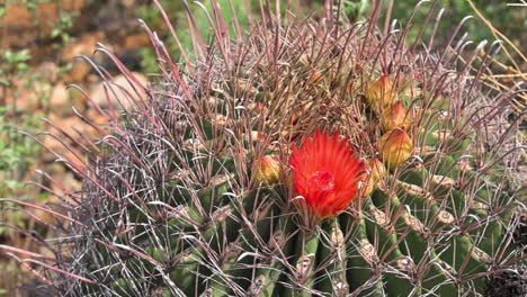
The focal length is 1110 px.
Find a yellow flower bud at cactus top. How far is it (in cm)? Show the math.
Location: (395, 147)
Opposite edges: (390, 168), (401, 128)
Apparent size = √((401 - 390)² + (168 - 128)²) = 41 px
Real size ≈ 2.6 cm
Distance from the camera = focal length · real size / apparent size = 1110 · 2.6 / 41 = 70.4 cm
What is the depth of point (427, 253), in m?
0.666
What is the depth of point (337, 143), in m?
0.689
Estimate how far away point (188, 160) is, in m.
0.728
